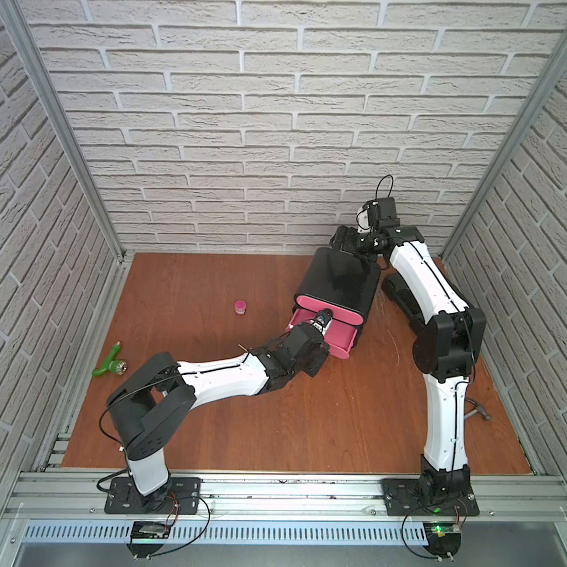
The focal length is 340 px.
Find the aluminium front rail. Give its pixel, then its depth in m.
(230, 499), 0.767 m
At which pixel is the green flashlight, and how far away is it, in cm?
(110, 362), 93.0 cm
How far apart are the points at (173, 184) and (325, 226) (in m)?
0.519
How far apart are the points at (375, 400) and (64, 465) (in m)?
0.778
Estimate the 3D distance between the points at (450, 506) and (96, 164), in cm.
122.0
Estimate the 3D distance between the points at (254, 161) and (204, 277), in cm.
41.2
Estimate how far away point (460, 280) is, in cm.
119.3
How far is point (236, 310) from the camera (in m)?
1.057
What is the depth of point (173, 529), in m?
0.720
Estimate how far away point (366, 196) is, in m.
1.089
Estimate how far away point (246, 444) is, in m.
0.826
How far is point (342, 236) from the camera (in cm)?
89.4
